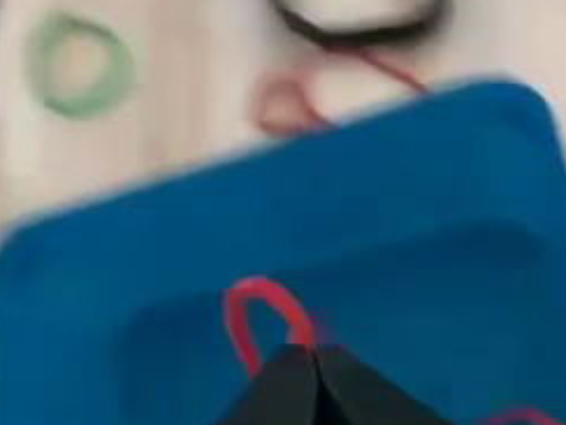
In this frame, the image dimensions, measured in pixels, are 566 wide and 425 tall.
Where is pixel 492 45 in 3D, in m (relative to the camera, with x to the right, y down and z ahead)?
(0.078, -0.062, 0.289)

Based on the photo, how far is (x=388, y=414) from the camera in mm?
80

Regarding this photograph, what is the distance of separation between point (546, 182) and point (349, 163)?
0.06 metres

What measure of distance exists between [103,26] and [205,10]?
2.30 inches

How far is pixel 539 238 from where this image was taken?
252 millimetres

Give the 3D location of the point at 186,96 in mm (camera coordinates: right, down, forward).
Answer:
(-44, -52, 336)

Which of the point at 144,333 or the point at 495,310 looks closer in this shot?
the point at 495,310

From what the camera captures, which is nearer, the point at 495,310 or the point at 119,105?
the point at 495,310

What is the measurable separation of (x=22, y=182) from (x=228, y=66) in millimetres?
114

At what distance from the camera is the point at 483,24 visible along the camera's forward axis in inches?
11.60

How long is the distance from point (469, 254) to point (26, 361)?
157mm

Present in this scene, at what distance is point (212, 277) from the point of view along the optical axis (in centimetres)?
28.3

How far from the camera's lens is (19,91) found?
0.38m

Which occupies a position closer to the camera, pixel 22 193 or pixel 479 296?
pixel 479 296

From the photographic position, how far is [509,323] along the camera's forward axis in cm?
24.4

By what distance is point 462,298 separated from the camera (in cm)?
25.3

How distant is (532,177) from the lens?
23.7 centimetres

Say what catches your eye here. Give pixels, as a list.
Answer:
- red rubber band [267, 319]
